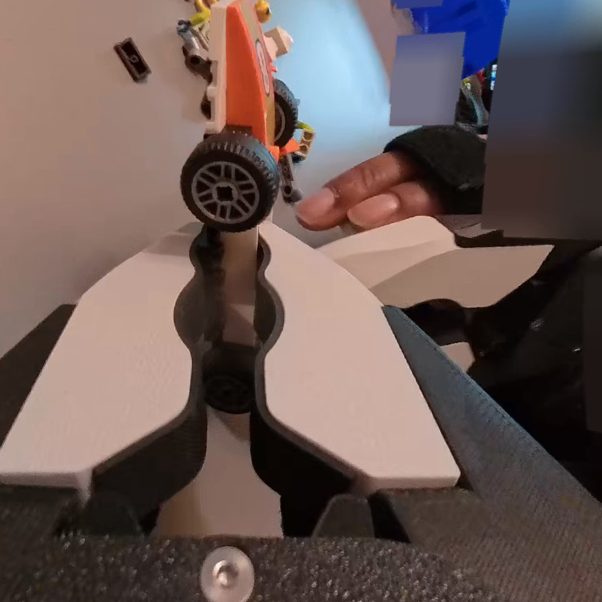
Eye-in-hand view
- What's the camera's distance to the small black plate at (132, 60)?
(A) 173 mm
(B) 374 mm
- (A)
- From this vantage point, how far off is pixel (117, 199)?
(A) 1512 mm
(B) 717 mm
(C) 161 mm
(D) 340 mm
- (C)
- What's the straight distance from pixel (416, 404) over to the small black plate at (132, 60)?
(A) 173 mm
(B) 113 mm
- (A)
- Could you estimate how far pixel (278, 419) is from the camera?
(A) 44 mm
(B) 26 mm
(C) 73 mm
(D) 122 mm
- (C)
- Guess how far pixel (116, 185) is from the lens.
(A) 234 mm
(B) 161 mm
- (B)
